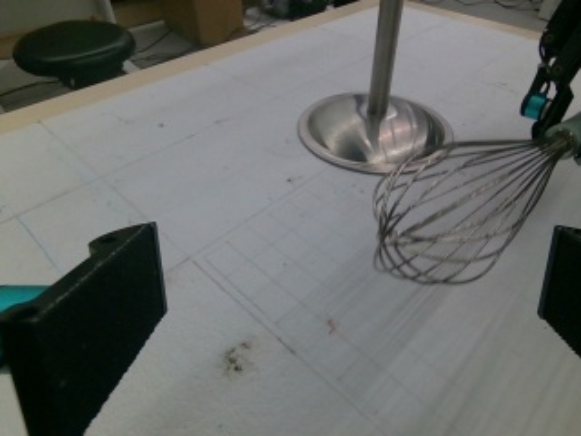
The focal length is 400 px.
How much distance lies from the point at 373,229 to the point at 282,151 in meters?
0.121

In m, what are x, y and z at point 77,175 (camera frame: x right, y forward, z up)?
(-0.175, 0.334, 0.035)

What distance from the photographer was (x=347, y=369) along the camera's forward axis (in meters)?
0.207

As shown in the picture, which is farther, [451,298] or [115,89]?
[115,89]

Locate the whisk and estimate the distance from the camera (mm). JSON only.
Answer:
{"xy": [458, 206], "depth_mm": 298}

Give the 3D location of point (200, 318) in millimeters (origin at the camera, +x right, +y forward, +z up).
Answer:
(-52, 232, -58)

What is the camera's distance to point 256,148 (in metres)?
0.359

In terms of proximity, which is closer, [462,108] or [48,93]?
[462,108]

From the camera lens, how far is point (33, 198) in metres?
0.312

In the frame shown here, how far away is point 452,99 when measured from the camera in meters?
0.426

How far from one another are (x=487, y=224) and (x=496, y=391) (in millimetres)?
128

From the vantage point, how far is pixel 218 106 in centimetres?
41.8

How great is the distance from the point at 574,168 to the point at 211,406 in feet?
1.140

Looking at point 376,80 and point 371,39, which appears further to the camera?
point 371,39

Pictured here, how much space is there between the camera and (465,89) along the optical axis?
1.452 feet

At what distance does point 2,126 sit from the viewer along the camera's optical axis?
0.393 m

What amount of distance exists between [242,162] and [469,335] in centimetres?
22.2

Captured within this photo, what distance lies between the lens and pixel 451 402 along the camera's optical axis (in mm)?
192
